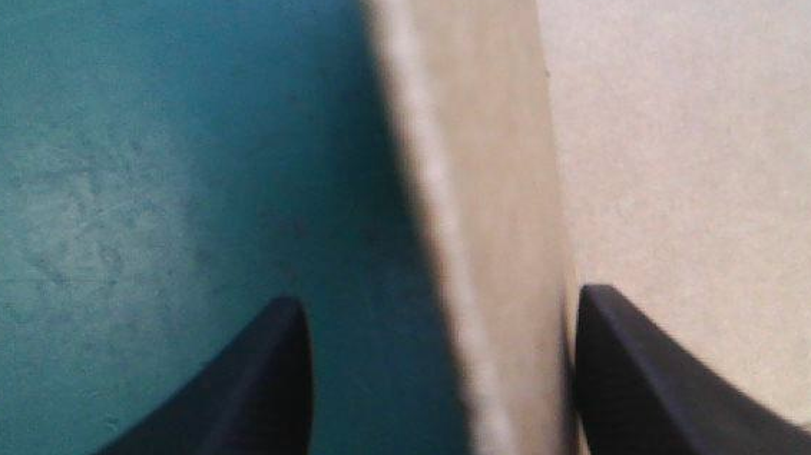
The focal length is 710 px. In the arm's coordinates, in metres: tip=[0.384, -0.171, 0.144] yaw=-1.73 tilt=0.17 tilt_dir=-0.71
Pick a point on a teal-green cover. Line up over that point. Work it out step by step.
Teal-green cover: at (141, 136)
Going straight down, the gripper lands at: (414, 222)
Offset right in the image ≈ -0.067 m
Offset up in the image ≈ 0.026 m
Image right, in the arm's axes = (cos(yaw), sin(yaw)) = (cos(-1.73), sin(-1.73)) = (-0.159, -0.987)
Image up, in the arm's axes = (-sin(yaw), cos(yaw)) = (0.987, -0.159)
Move = offset right * image right + offset up * image up = -0.067 * (-0.159, -0.987) + 0.026 * (0.987, -0.159) = (0.036, 0.062) m
Target = tip + move = (0.384, -0.171) + (0.036, 0.062) = (0.420, -0.109) m
Length of the move = sqrt(0.036^2 + 0.062^2) = 0.072 m
Lined up before the move (within 0.02 m)? 0.072 >= 0.02, so no
